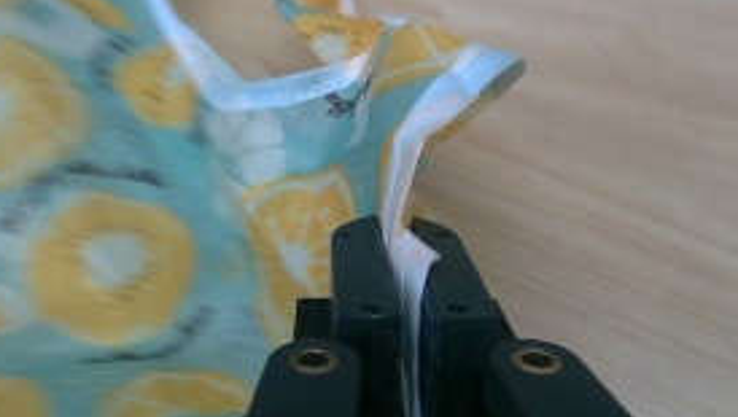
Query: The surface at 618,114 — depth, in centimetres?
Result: approximately 20.7 centimetres
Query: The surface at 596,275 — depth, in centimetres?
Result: approximately 17.8 centimetres
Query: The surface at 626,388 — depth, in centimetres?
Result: approximately 16.0 centimetres
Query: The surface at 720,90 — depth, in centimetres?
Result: approximately 20.4 centimetres
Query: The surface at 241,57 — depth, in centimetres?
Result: approximately 25.8 centimetres
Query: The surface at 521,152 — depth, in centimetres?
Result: approximately 20.6 centimetres
